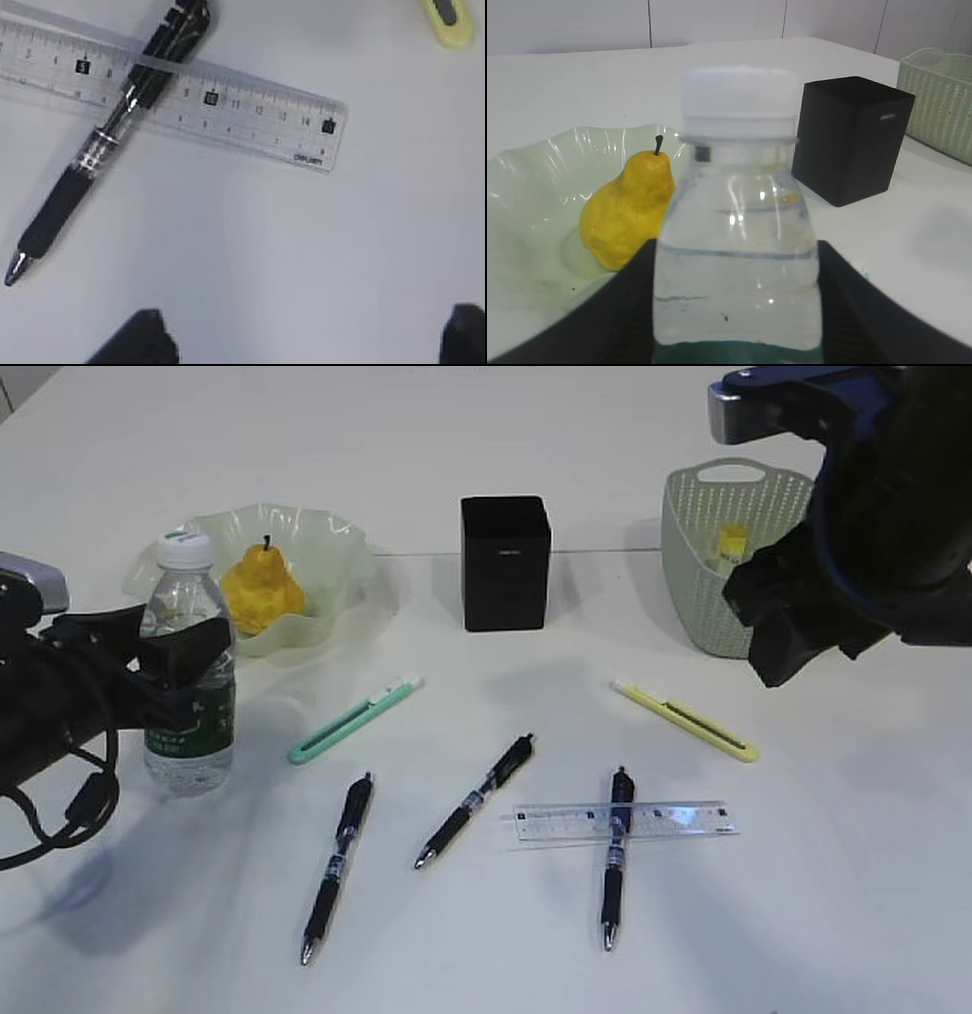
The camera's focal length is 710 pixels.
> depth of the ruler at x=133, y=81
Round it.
Approx. 11 inches.
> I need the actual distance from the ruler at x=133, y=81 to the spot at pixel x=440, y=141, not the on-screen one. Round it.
Approx. 5 inches.
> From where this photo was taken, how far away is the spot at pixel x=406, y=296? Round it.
Approx. 12 inches.
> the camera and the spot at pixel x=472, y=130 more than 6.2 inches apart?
Yes.
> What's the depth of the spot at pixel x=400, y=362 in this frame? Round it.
Approx. 12 inches.
